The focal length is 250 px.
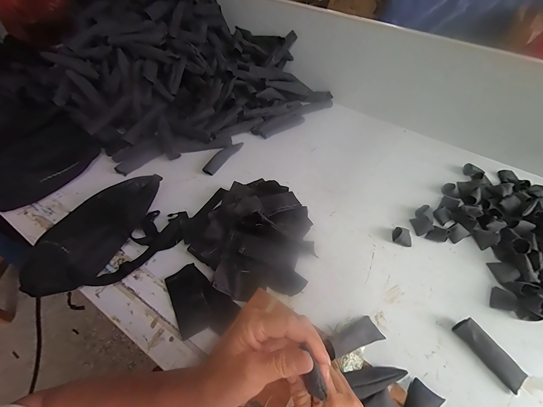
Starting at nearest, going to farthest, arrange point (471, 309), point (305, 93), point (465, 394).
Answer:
1. point (465, 394)
2. point (471, 309)
3. point (305, 93)

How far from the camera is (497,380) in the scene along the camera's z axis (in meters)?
0.380

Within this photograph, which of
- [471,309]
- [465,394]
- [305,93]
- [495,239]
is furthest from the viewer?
[305,93]

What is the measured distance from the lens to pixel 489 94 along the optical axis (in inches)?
26.27

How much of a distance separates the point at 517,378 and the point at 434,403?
148mm

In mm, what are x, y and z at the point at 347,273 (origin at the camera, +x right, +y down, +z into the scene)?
(150, 139, 486)

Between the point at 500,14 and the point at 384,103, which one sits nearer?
the point at 384,103

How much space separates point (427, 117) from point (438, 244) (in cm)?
44.0

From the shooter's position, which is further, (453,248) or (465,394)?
(453,248)

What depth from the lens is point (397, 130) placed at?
79.4cm

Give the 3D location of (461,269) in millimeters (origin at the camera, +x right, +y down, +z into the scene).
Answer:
(386, 133, 495)

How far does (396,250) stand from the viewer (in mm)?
518

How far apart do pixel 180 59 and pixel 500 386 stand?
3.220 ft

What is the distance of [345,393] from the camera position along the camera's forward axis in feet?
0.791

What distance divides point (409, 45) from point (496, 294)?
25.85 inches

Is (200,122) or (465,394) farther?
(200,122)

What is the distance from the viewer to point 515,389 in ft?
1.215

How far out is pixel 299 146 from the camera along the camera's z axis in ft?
2.385

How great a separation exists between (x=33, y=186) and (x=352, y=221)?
73.2 centimetres

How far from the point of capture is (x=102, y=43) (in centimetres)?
68.8

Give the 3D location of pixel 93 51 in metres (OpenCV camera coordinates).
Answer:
(-0.486, -0.413, 0.699)

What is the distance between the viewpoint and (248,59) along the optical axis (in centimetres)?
83.2
